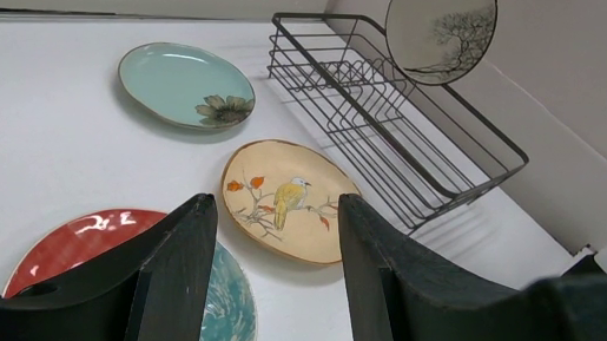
The distance separating the tan plate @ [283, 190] from the fingertips is 0.449 m.
